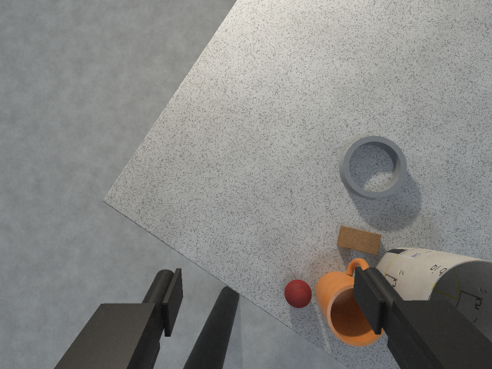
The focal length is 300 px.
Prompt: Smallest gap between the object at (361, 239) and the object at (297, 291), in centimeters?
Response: 7.2

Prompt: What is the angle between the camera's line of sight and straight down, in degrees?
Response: 6

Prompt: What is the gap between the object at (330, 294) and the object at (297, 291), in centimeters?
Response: 0.8

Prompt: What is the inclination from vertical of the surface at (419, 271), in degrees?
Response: 0

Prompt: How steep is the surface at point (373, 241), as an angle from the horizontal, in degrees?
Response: 0

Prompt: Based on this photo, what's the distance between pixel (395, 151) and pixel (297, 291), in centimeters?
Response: 25.1

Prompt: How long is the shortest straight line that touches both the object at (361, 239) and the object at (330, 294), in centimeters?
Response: 1.8

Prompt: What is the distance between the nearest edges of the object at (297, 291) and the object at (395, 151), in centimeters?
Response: 15.3

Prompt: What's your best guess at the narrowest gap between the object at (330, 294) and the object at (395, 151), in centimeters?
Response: 9.1

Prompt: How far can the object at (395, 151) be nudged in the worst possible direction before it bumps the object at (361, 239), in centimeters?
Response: 5.0

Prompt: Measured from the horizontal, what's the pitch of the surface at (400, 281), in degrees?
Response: 89

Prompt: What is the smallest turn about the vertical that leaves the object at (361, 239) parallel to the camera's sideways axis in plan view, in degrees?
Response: 13

